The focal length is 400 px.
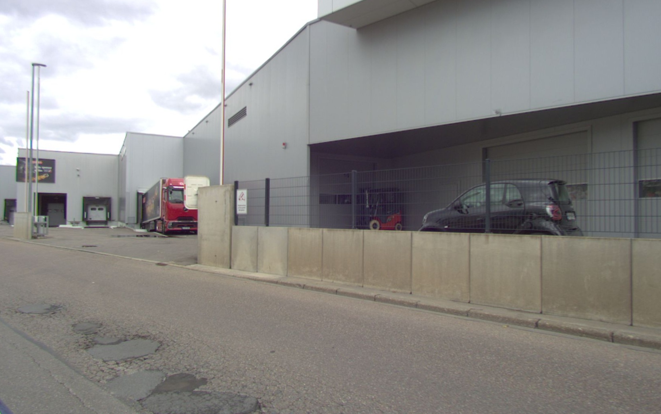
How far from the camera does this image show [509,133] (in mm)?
15600

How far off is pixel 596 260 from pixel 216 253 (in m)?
8.10

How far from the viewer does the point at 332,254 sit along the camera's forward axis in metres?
8.01

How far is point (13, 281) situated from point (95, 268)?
195cm

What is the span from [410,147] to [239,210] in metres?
10.9

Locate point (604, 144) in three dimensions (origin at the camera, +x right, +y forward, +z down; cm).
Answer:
(844, 1283, -188)

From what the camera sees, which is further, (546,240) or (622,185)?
(622,185)

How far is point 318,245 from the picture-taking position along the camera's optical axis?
27.0 feet

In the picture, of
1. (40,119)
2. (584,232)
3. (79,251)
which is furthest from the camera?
(40,119)

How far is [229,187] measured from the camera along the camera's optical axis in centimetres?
1004

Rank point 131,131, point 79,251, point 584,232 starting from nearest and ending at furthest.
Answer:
point 584,232 < point 79,251 < point 131,131

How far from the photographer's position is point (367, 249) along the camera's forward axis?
7488 mm

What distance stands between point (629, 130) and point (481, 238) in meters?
9.27

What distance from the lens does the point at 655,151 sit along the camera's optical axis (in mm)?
11931

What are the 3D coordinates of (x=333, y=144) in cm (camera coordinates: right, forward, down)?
(12, 1998, -300)

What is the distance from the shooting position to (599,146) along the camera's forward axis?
12.9m

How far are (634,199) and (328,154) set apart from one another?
1203cm

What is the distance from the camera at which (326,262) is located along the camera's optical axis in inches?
318

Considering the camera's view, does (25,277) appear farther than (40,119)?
No

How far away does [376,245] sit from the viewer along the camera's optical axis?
738cm

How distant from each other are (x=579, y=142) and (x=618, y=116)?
1.41 m

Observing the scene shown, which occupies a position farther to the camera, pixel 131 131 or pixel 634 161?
pixel 131 131

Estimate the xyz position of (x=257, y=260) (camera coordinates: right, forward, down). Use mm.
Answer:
(-1736, 9406, 1214)
